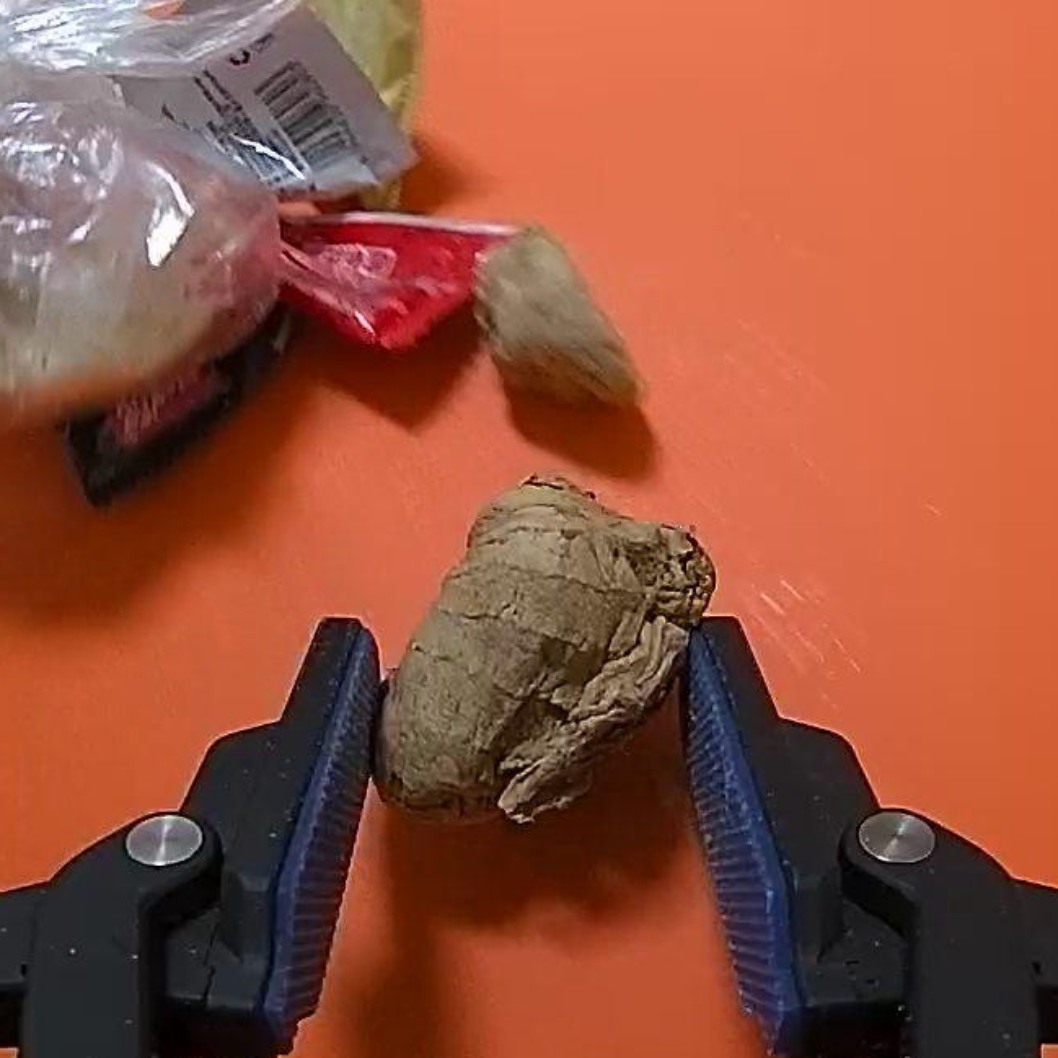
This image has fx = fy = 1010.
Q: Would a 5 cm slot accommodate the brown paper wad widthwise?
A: Yes.
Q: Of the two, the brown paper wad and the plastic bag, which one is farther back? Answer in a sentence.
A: The more distant is the plastic bag.
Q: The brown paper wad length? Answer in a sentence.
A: I make the brown paper wad about 4.0 cm.
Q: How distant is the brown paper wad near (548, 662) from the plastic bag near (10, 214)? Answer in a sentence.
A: It's about 11.5 cm.
